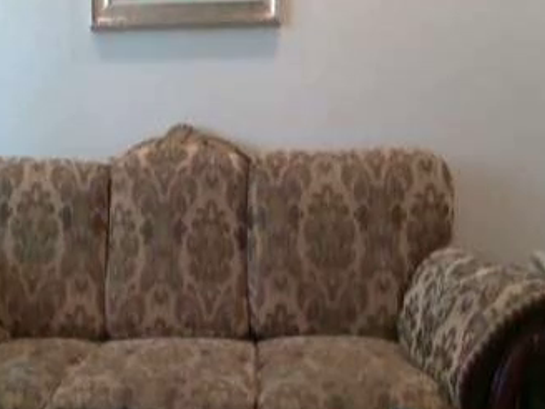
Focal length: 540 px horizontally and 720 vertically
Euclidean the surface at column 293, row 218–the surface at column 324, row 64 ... 2.0 ft.
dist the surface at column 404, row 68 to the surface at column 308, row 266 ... 2.7 ft.
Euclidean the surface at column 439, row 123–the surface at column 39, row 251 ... 5.4 ft.
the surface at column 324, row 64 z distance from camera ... 7.6 ft.
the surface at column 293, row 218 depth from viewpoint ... 6.5 ft.
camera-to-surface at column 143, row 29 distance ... 7.5 ft.
